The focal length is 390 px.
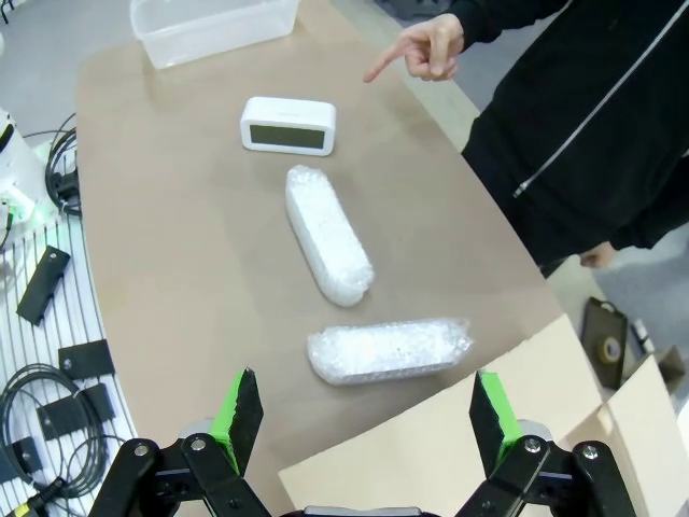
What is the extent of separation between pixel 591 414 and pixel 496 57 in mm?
2413

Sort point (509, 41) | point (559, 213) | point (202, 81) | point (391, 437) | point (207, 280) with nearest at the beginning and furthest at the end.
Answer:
point (391, 437) → point (207, 280) → point (559, 213) → point (202, 81) → point (509, 41)

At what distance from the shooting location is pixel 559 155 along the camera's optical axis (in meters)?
0.516

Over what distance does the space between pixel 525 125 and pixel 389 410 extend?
18.49 inches

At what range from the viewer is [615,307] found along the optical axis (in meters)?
1.536

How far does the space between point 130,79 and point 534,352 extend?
0.795m

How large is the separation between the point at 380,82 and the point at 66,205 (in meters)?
0.652

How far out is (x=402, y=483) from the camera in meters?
0.304

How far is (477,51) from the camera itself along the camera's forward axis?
6.938ft

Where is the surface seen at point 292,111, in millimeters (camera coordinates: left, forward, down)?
(74, 518, -219)

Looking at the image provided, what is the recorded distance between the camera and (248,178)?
548 mm

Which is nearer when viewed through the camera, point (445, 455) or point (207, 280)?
point (445, 455)

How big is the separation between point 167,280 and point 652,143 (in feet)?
2.211

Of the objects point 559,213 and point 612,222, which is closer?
point 612,222

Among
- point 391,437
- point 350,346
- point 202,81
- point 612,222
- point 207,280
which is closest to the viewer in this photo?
point 391,437

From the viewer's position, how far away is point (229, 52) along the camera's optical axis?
66.0 cm

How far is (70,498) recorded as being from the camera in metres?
0.441

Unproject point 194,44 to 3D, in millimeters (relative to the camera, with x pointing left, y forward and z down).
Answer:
(278, 606, -412)

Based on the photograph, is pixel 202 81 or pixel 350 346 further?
pixel 202 81

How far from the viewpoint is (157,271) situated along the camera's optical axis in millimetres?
477

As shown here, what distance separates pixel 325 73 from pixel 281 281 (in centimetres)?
40.9

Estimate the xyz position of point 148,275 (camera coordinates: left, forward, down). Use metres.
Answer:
(0.260, 0.473, 0.010)

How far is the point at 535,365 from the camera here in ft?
1.181
